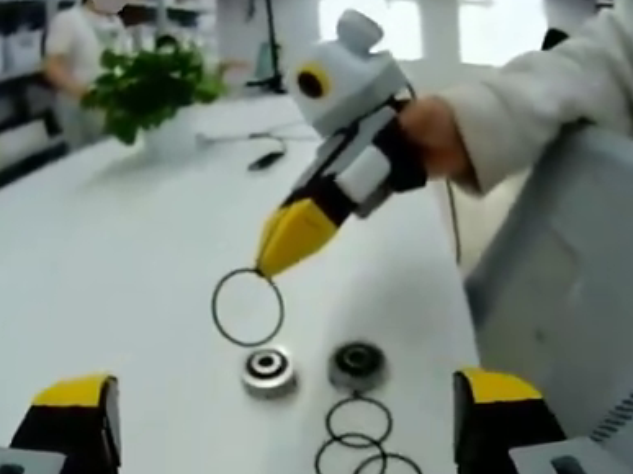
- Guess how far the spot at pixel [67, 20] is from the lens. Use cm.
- 101.1 cm
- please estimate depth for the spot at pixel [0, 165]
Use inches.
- 60.8 in
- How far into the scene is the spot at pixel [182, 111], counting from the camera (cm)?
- 75.0 cm
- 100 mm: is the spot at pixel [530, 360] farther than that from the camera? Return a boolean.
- True
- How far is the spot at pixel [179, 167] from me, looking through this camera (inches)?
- 28.9 in
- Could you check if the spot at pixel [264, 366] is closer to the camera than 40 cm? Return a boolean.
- True
